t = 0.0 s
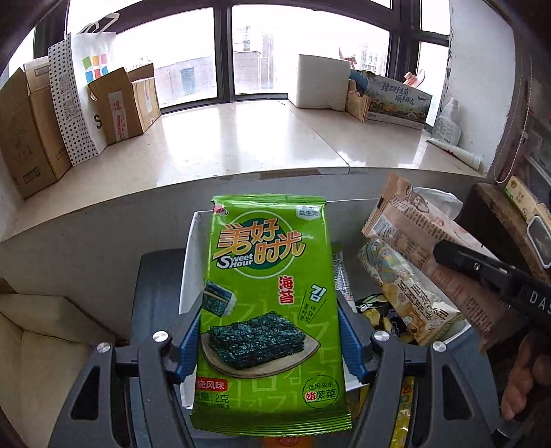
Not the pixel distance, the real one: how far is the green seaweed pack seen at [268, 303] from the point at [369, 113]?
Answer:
About 65.8 cm.
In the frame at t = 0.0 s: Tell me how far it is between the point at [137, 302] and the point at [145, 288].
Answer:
About 2.9 cm.
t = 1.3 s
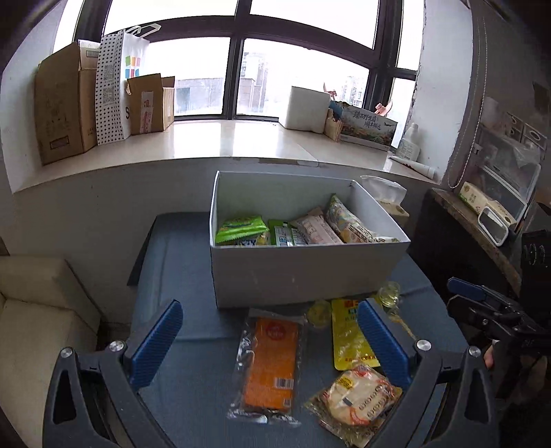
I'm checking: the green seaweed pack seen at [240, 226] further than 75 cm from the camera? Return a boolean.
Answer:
False
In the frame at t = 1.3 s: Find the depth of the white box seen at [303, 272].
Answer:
About 26.6 cm.
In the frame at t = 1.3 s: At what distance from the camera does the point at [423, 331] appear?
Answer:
About 28.3 cm.
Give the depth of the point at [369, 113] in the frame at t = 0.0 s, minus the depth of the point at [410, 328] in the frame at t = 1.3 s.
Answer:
22.5 cm.
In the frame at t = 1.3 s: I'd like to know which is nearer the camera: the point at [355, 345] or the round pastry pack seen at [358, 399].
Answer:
The round pastry pack seen at [358, 399].
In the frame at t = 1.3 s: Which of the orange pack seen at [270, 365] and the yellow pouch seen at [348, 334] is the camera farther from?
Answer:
The yellow pouch.
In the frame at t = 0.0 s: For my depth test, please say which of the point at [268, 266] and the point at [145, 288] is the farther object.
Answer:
The point at [145, 288].
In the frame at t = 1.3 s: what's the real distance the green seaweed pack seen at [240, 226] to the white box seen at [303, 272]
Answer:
About 12.6 cm.
